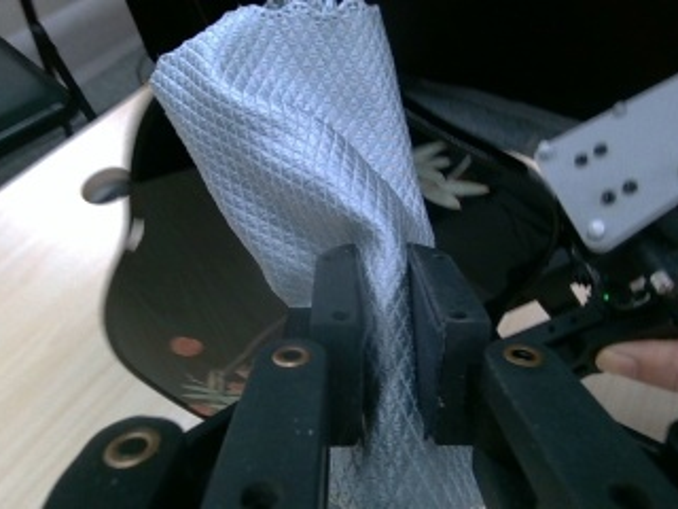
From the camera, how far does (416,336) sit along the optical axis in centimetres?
8.9

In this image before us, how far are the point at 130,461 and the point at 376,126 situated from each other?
0.288 feet

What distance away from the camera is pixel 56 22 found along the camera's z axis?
1.430 metres

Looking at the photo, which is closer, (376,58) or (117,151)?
(376,58)

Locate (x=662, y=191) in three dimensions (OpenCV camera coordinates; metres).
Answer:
(0.105, -0.020, 0.148)

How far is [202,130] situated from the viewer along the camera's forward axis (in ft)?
0.343

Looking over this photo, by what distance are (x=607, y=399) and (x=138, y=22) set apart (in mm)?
1483

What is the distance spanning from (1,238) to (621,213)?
18.33 inches

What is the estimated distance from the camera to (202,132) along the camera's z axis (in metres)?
0.105

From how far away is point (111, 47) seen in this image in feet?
5.324

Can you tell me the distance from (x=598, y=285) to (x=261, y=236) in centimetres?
14.6

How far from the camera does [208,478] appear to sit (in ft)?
0.211

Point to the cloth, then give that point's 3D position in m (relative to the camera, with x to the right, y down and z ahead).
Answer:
(312, 149), at (-0.006, -0.022, 0.098)

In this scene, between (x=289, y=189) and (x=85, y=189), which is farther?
(x=85, y=189)

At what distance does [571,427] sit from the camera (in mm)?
55

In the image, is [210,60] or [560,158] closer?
[210,60]

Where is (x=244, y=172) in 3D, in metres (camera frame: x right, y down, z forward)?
(-0.021, -0.018, 0.104)

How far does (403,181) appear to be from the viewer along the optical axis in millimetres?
111

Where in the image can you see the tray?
[195, 295]
